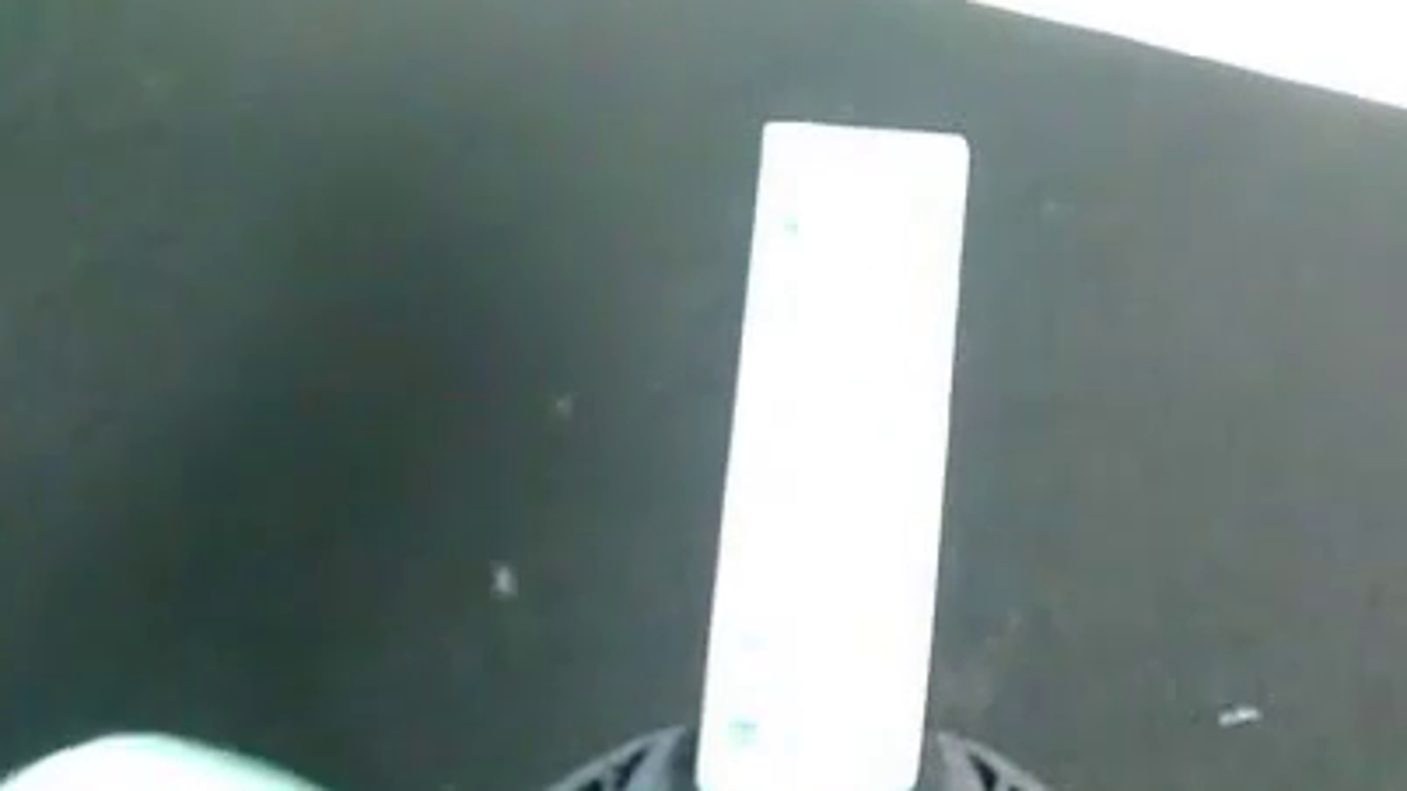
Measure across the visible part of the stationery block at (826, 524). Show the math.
Real size ≈ 1.9 cm
Edges: (723, 514), (939, 536)
Size in pixels = sqrt((939 - 723)^2 + (536 - 514)^2) = 217 px
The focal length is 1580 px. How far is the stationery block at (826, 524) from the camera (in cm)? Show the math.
Distance from the camera = focal length * real size / size in pixels = 1580 * 1.9 / 217 = 13.8 cm
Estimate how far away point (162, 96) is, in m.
0.483
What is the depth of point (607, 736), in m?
0.386
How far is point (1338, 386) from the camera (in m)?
0.418
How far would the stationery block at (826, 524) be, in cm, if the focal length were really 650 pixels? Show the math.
Distance from the camera = focal length * real size / size in pixels = 650 * 1.9 / 217 = 5.7 cm
